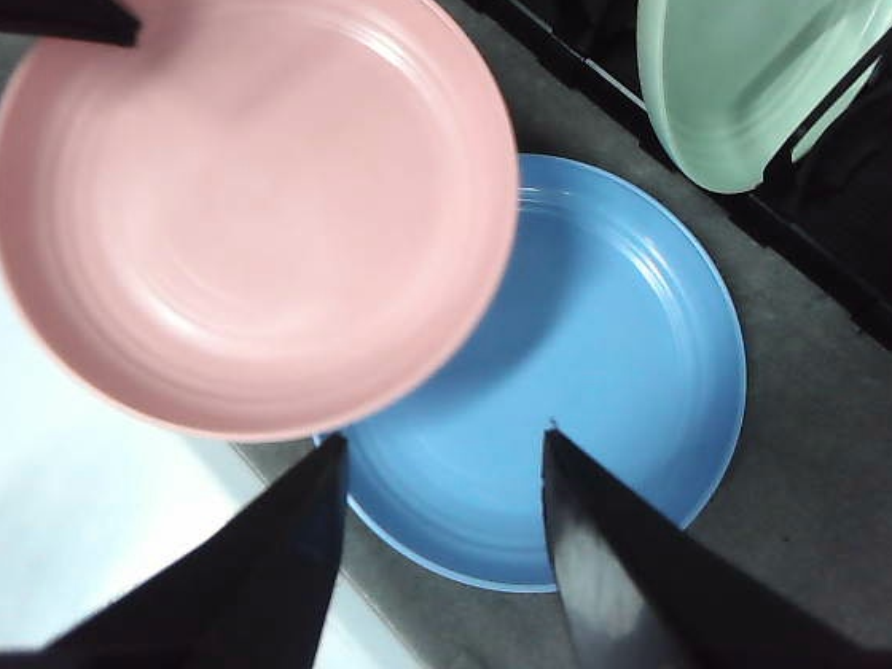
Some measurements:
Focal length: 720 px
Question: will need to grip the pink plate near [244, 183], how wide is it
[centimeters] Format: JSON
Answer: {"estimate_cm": 18}

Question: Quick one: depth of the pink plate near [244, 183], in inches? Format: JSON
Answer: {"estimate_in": 11}

